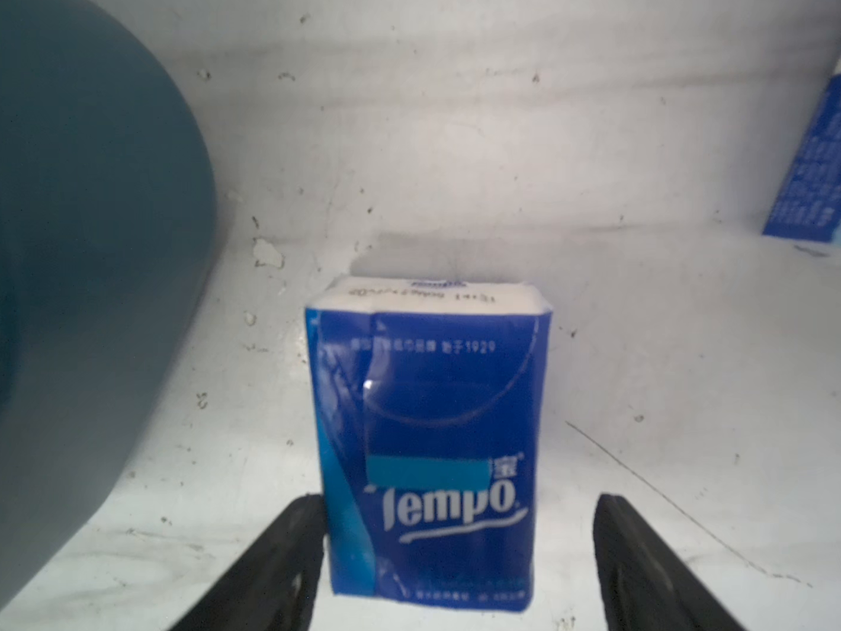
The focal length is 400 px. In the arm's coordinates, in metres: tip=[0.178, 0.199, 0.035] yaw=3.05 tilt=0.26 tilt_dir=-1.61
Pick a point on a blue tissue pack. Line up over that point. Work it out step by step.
Blue tissue pack: pixel (431, 440)
Spot straight below the gripper: (464, 519)
Gap right in the picture ≈ -0.007 m
Gap up in the picture ≈ 0.023 m
Picture right, in the arm's axes = (cos(yaw), sin(yaw)) = (cos(3.05), sin(3.05)) = (-0.996, 0.091)
Picture up, in the arm's axes = (-sin(yaw), cos(yaw)) = (-0.091, -0.996)
Move = gap right × picture right + gap up × picture up = -0.007 × (-0.996, 0.091) + 0.023 × (-0.091, -0.996) = (0.005, -0.024) m
Target = tip + move = (0.178, 0.199) + (0.005, -0.024) = (0.183, 0.175) m
Distance to move = √(0.005² + (-0.024)²) = 0.025 m
Already lined up (within 0.02 m)? 0.025 ≥ 0.02, so no
